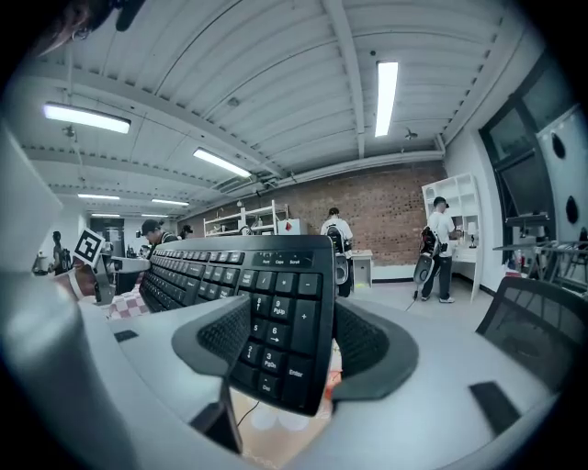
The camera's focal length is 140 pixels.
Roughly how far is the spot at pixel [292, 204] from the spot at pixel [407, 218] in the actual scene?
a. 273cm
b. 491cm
a.
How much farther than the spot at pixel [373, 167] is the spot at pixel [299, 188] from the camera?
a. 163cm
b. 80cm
b.
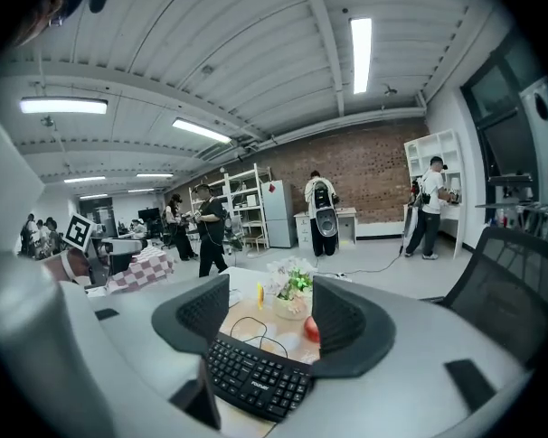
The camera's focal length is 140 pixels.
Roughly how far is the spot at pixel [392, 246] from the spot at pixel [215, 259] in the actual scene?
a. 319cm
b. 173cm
a.
